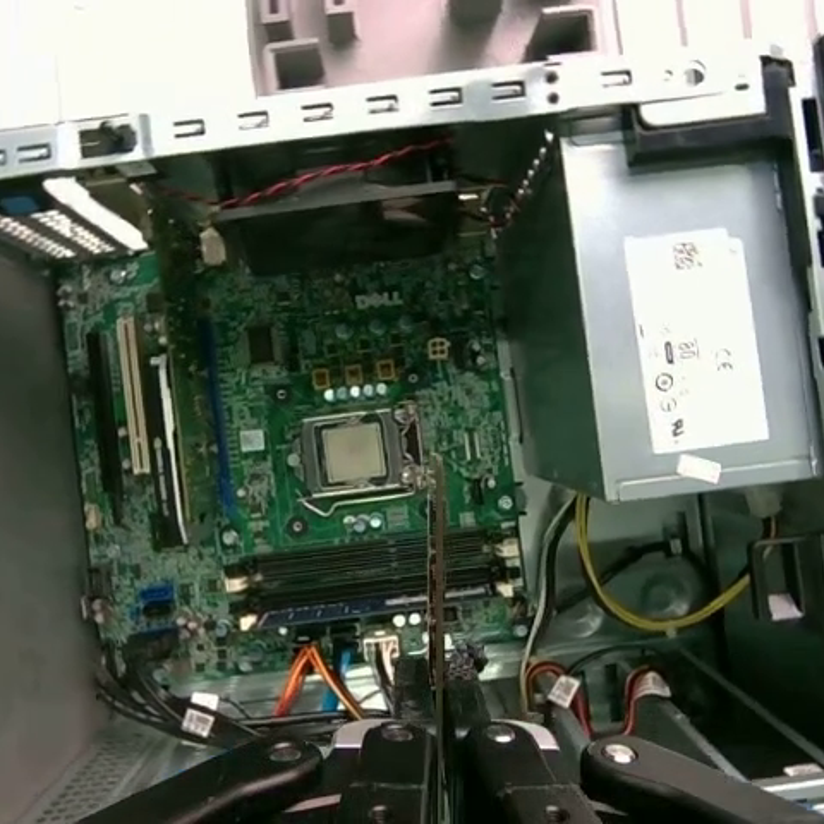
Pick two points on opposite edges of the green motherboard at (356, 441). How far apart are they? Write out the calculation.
Real size ≈ 24.1 cm
Edges: (81, 470), (506, 426)
Apparent size = √((506 - 81)² + (470 - 426)²) = 427 px
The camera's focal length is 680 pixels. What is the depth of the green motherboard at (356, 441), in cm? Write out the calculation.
Depth = focal length × real size / apparent size = 680 × 24.1 / 427 = 38.4 cm
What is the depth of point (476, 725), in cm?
12.0
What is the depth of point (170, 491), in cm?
31.2
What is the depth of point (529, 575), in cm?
38.8
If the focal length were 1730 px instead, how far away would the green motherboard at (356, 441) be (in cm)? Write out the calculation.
Depth = focal length × real size / apparent size = 1730 × 24.1 / 427 = 97.6 cm
